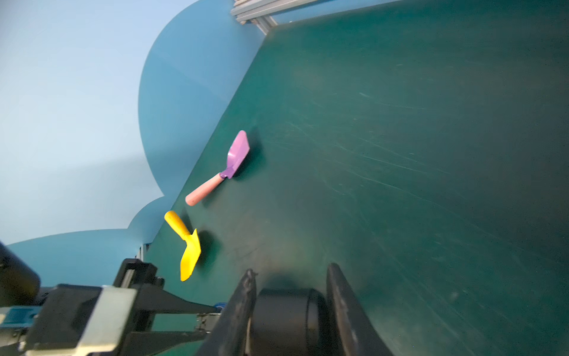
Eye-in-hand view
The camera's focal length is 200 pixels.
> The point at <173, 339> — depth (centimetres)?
18.5
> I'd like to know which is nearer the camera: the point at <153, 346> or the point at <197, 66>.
point at <153, 346>
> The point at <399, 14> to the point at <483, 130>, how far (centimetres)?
19.5
